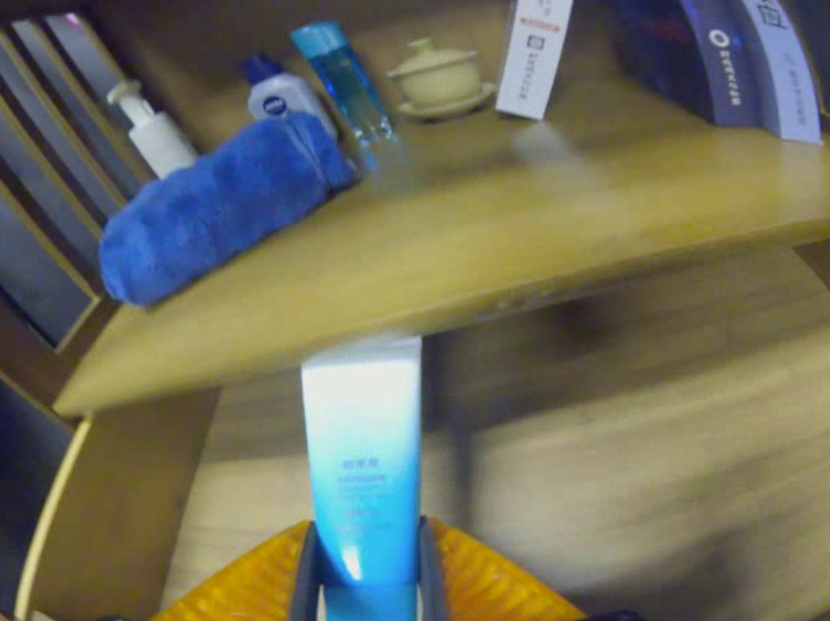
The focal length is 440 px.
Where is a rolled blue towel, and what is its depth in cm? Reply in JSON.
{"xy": [219, 207], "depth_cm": 22.6}
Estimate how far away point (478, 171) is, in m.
0.22
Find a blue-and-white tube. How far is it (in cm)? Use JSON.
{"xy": [360, 463], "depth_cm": 13.1}
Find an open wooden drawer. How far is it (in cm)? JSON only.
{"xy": [708, 503], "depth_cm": 16.3}
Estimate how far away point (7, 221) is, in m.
0.41
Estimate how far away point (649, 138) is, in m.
0.19
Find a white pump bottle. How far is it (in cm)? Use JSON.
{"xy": [153, 132], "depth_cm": 31.7}
